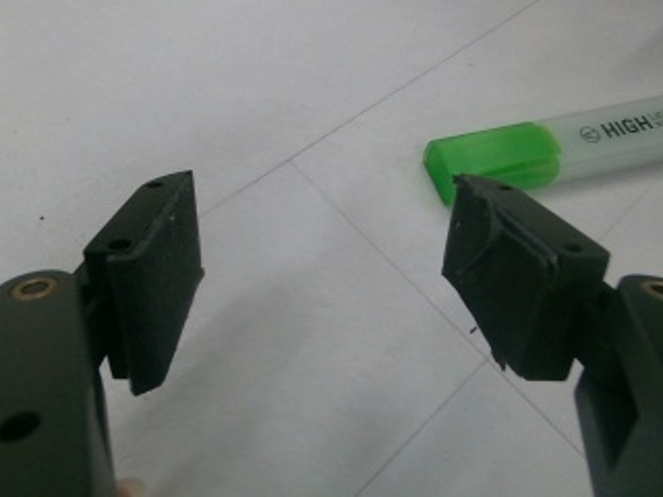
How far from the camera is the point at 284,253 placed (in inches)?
5.72

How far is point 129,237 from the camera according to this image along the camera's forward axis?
0.256 feet

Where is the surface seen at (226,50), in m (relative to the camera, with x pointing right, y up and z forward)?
(-0.044, 0.082, 0.183)

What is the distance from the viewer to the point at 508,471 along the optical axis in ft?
0.41

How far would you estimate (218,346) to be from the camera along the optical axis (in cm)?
12.9

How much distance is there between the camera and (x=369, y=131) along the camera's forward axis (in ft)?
0.57

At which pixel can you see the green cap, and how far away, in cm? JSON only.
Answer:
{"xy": [487, 156], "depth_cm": 15.5}

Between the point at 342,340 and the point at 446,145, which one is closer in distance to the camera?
the point at 342,340

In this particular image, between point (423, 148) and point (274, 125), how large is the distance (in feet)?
0.19

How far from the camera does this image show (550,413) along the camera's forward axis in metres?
0.13

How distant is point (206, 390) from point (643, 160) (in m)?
0.17

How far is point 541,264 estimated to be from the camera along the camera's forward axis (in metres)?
0.08

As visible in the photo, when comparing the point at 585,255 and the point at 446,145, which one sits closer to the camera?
the point at 585,255

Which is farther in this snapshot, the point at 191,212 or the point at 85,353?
the point at 191,212

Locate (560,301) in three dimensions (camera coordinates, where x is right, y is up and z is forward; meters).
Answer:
(0.039, -0.009, 0.080)

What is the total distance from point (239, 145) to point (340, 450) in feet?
0.35

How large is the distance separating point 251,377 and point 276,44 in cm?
13.8

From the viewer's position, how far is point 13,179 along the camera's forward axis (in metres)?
0.14
